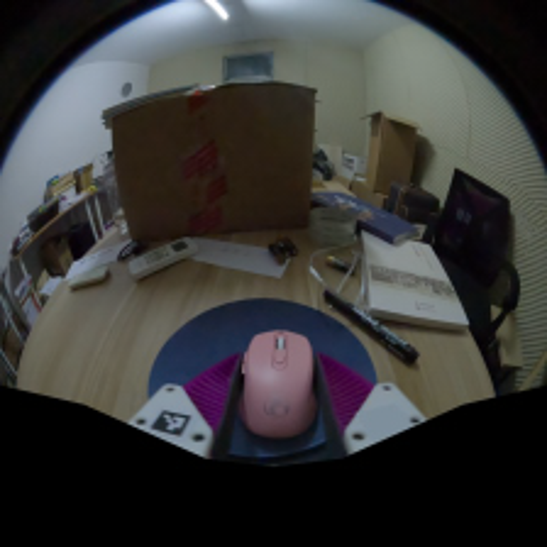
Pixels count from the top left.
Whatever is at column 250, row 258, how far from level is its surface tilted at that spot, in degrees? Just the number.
1

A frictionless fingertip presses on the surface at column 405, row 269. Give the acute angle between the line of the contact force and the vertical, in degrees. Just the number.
1

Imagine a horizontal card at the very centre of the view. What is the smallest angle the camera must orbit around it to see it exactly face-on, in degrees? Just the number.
54

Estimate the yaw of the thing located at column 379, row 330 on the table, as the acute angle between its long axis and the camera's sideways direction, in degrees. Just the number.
53

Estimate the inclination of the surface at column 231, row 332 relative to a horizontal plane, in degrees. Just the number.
1

